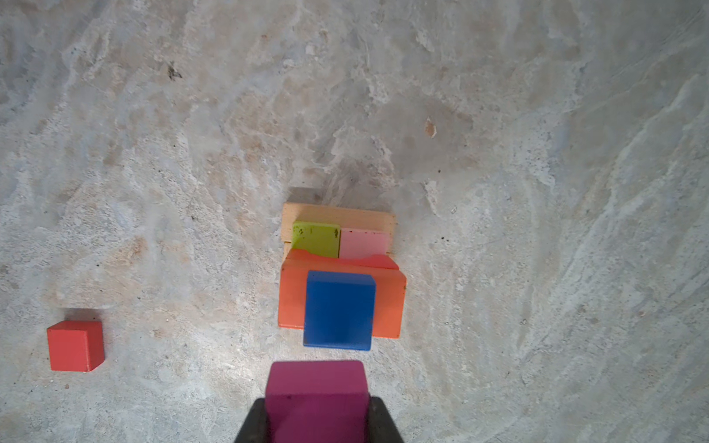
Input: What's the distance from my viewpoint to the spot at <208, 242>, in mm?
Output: Around 204 millimeters
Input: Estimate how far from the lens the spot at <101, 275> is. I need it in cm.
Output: Around 19.7 centimeters
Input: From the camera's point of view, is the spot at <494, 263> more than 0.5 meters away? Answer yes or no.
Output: No
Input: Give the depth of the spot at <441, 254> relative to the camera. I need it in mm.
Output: Around 223 millimeters
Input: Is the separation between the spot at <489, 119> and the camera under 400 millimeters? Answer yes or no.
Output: Yes
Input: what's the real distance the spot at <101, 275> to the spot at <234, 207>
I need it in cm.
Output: Around 11.1 centimeters
